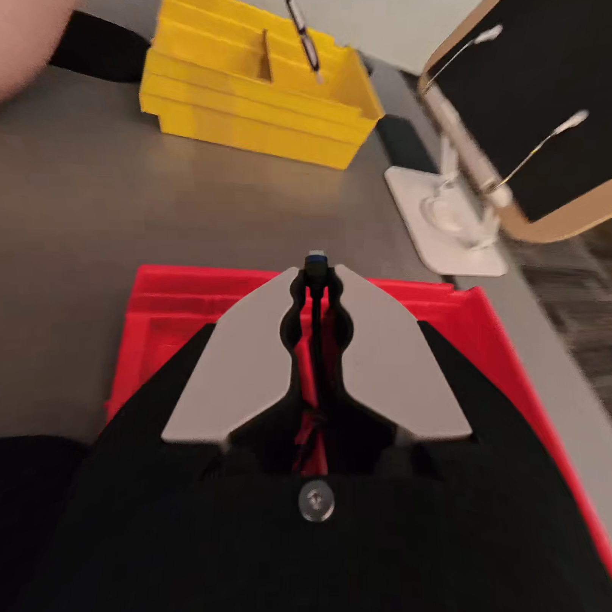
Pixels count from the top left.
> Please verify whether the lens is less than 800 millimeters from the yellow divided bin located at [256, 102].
Yes
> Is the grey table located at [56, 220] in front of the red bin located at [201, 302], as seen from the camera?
No
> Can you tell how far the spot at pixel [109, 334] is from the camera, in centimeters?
26.3 centimeters
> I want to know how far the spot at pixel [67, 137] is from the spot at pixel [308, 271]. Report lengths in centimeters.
38.1 centimeters
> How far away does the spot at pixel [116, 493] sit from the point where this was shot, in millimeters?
59 millimeters
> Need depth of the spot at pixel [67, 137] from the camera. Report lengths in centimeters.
34.3 centimeters
